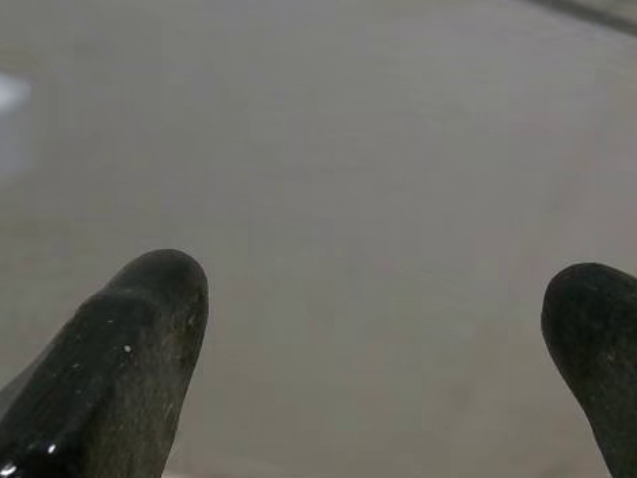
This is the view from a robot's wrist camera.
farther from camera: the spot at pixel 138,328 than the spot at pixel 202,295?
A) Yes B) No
B) No
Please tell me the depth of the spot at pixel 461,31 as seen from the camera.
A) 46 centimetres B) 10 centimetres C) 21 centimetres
A) 46 centimetres
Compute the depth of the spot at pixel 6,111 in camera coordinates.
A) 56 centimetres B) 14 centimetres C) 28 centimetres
C) 28 centimetres
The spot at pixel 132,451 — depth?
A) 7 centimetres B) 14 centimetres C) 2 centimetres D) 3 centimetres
A) 7 centimetres
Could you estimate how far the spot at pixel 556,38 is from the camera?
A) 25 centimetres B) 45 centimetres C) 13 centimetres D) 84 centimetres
B) 45 centimetres
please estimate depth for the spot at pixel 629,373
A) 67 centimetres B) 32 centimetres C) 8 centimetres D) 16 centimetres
C) 8 centimetres
